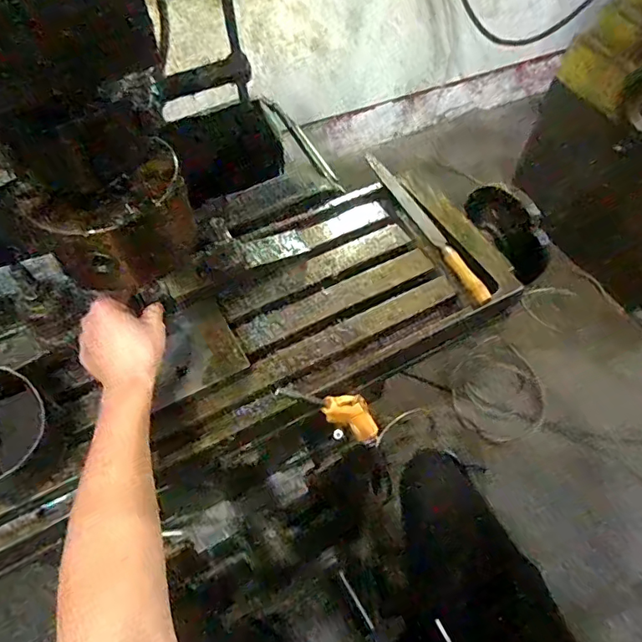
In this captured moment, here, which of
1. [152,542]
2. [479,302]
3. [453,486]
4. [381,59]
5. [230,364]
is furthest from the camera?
[381,59]

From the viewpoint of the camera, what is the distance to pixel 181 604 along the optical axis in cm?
55.6

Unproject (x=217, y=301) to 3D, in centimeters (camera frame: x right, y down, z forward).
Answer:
(-11.6, -2.2, 55.6)

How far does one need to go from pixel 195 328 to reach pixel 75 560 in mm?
270

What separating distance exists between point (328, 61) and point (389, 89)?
306mm

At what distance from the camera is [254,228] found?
0.622 m

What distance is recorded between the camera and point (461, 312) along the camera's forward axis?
57.3 cm

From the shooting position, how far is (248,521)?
61.5 centimetres

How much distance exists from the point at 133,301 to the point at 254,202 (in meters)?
0.207

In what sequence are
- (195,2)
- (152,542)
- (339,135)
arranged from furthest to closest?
1. (339,135)
2. (195,2)
3. (152,542)

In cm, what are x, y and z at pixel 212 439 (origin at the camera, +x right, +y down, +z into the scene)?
(-10.8, 11.8, 49.2)

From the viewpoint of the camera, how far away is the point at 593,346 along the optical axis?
1.628 metres

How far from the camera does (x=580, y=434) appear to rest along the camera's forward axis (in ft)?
4.832

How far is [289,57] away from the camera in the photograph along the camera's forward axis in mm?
1668

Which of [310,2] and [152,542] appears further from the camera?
[310,2]

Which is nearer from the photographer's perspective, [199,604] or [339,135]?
[199,604]

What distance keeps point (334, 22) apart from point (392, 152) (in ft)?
2.009

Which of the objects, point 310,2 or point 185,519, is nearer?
point 185,519

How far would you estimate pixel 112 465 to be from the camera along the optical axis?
1.165ft

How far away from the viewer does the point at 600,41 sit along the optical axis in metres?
1.386

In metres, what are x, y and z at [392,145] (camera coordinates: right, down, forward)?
(0.307, -0.756, 2.129)

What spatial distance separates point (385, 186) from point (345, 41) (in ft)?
4.241

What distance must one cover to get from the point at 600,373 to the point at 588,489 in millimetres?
375
